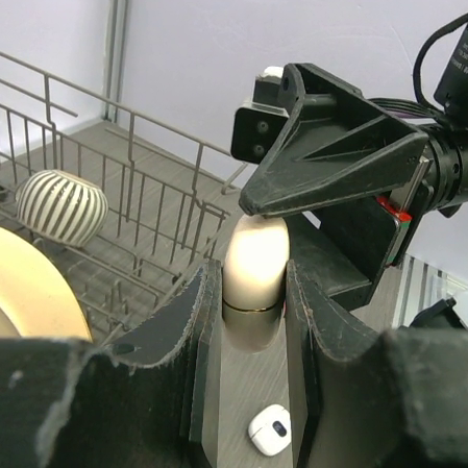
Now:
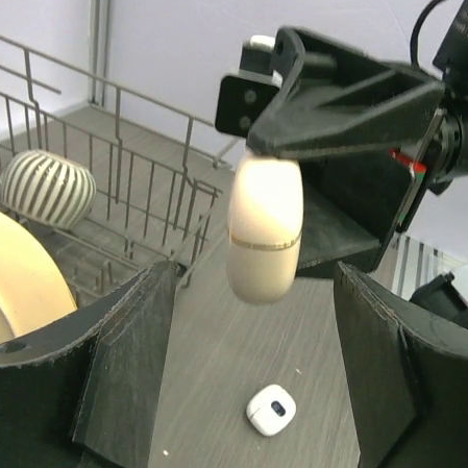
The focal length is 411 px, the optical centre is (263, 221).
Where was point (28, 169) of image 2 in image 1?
[44, 189]
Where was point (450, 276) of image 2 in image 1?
[452, 302]
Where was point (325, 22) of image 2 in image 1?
[334, 47]
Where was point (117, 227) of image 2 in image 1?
[126, 244]
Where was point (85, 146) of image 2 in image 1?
[99, 165]
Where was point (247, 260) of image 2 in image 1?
moved
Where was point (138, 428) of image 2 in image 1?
on the gripper
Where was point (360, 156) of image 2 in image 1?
[359, 201]
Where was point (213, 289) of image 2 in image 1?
hidden
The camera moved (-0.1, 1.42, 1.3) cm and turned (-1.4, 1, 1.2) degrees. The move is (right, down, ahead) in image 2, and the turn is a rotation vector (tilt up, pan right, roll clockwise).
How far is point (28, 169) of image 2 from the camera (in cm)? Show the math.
Same point in image 1: (44, 189)
Lens distortion: small
Without the rotation = (44, 189) rotated by (1.4, -1, -1.2) degrees = (33, 183)
Parallax in y = 183 - 169 = 14 px
Pixels from centre = 183 - 221 = -38 px
Depth = (focal length * move down - pixels from centre * move ahead) / parallax = (411 * 1.42 - (-38) * 1.3) / 14 = (583.62 - (-49.4)) / 14 = 633.02 / 14 = 45.2 cm
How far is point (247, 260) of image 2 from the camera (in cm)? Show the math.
Same point in image 1: it moved, so can't triangulate
Depth by eye ~ 12.3 cm
